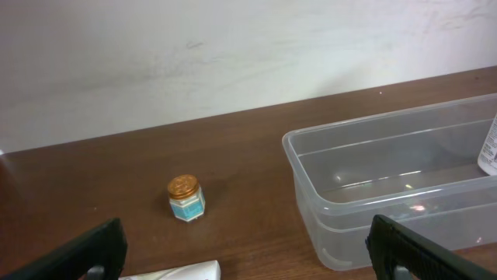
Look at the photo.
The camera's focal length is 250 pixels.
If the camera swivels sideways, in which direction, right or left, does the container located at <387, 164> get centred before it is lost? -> Right.
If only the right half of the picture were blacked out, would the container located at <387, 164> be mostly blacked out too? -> Yes.
